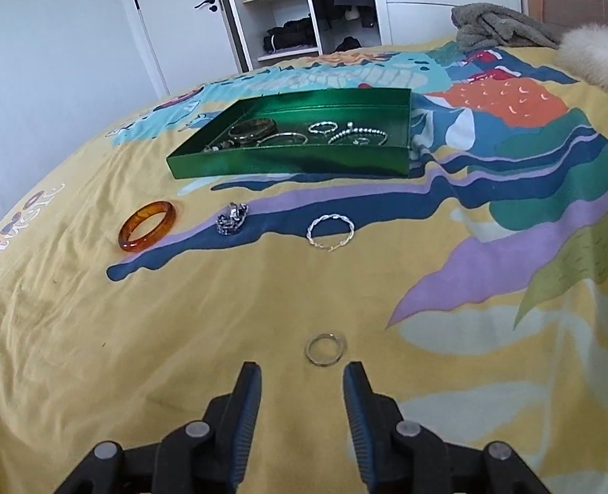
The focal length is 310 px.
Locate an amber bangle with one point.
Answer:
(147, 224)

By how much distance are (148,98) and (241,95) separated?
2.13 m

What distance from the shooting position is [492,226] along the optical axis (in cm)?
21.1

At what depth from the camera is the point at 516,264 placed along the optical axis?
0.584 ft

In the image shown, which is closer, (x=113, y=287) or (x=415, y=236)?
(x=415, y=236)

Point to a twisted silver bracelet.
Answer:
[330,232]

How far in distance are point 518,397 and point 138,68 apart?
2872 mm

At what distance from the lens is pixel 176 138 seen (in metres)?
0.53

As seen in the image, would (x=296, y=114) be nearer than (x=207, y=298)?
No

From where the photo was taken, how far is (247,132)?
0.45m

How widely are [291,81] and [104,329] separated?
2.128 ft

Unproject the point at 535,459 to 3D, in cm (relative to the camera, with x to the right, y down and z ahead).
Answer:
(11.4, 9.8, 9.3)

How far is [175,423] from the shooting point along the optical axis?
5.96 inches

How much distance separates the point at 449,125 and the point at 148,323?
14.67 inches

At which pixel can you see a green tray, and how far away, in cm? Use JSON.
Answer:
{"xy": [291, 167], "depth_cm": 33.1}

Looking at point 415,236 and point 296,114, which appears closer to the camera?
point 415,236

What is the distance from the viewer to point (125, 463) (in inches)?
2.30

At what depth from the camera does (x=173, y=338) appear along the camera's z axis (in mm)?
205

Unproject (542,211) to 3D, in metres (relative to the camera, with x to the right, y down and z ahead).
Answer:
(0.201, -0.037, 0.207)

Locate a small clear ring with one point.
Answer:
[325,347]

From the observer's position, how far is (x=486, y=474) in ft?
0.17
